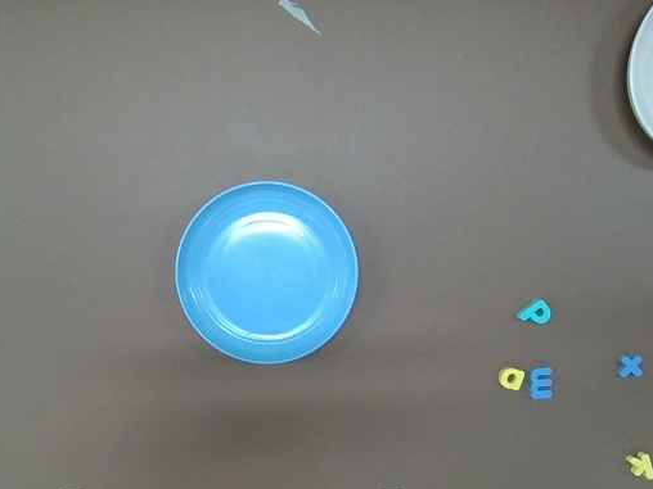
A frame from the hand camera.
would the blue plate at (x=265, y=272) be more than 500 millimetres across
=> No
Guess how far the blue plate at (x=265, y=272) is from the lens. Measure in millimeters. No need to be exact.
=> 555
